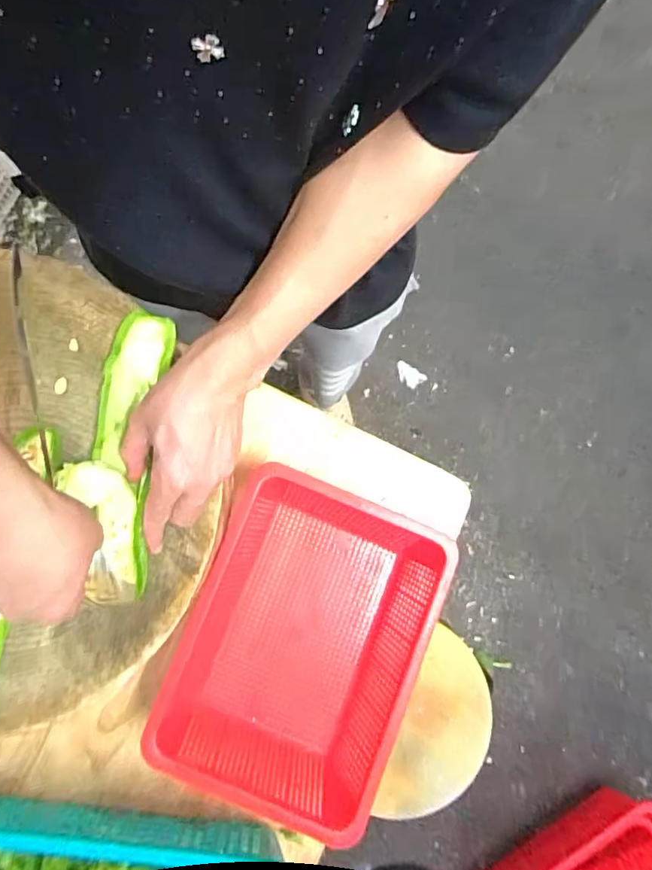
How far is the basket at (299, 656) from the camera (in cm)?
53.0
